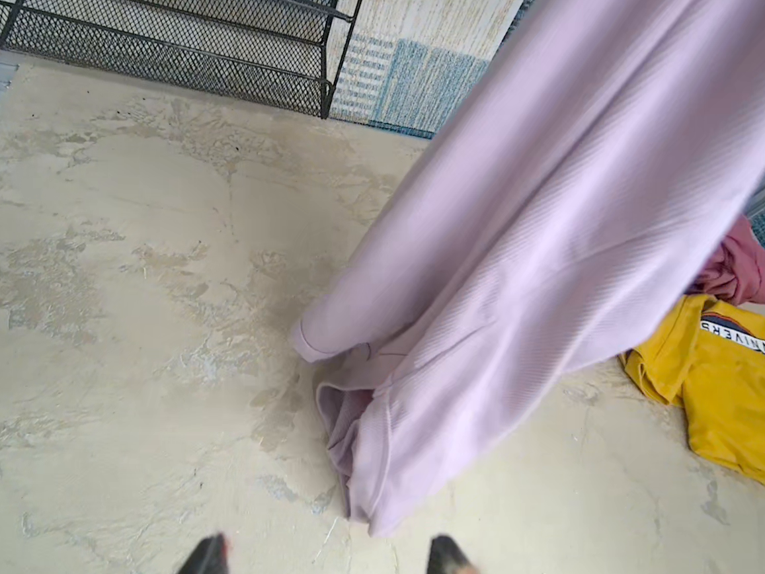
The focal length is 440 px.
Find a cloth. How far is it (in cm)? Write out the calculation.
Pixel: (555, 219)
Edge pixels: (470, 92), (701, 264)
Size in the image = √((701 - 470)² + (264 - 92)²) = 288 px
Real size ≈ 13.0 cm
Depth = focal length × real size / size in the image = 440 × 13.0 / 288 = 19.9 cm
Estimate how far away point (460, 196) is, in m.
0.225
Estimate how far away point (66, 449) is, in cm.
34.7
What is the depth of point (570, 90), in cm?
18.8
